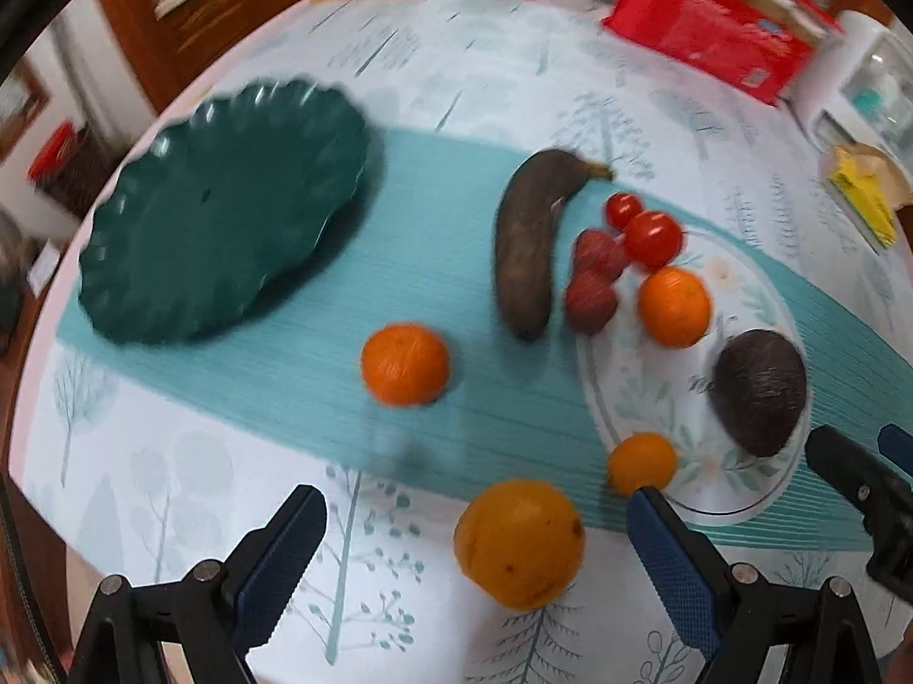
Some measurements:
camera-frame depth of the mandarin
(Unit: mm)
roughly 158 mm
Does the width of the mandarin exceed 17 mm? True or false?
true
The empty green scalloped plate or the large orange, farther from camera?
the empty green scalloped plate
